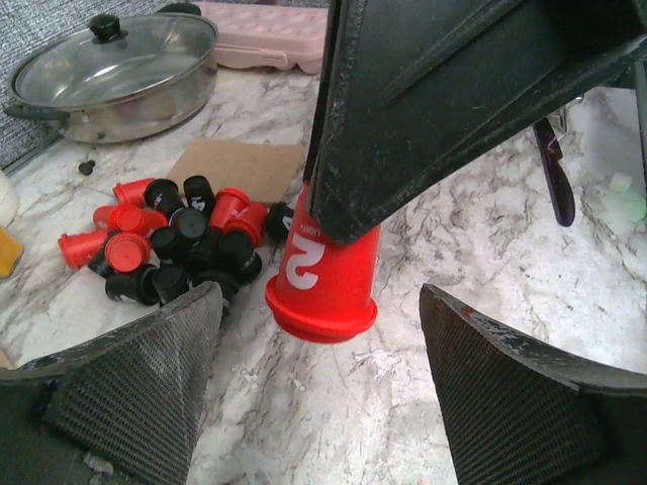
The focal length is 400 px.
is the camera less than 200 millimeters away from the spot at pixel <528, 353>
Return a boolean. True
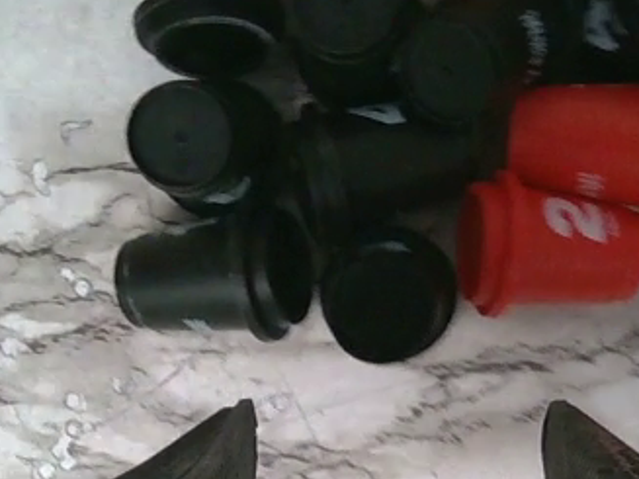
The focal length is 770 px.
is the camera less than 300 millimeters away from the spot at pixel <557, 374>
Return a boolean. True
